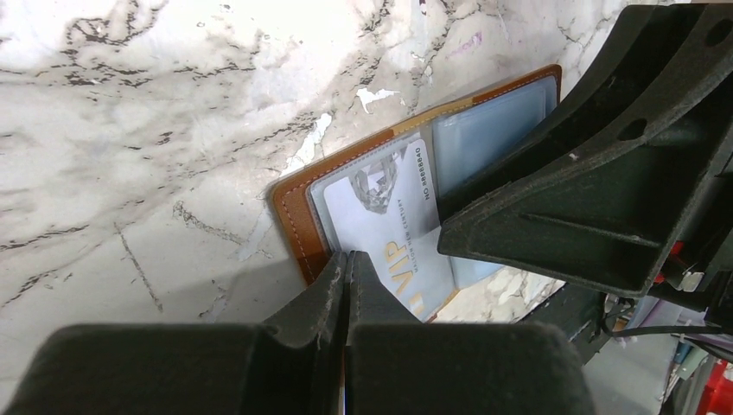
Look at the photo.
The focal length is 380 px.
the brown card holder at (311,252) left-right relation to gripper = Left
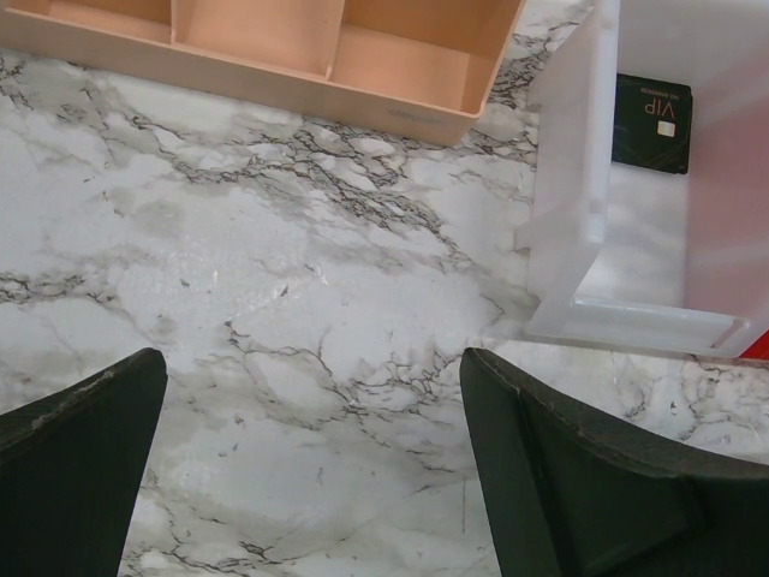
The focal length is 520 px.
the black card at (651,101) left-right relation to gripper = Right
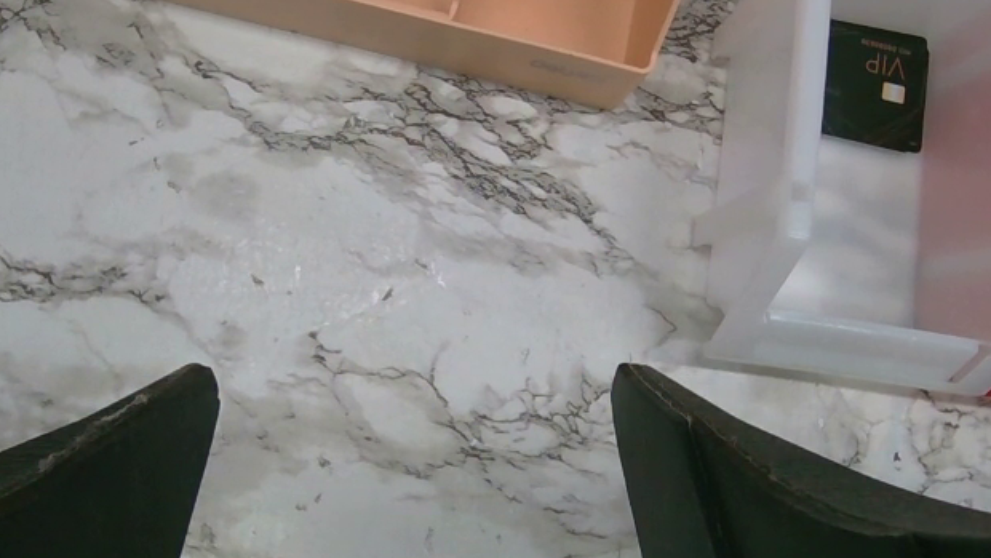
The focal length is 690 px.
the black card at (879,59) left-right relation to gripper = Right
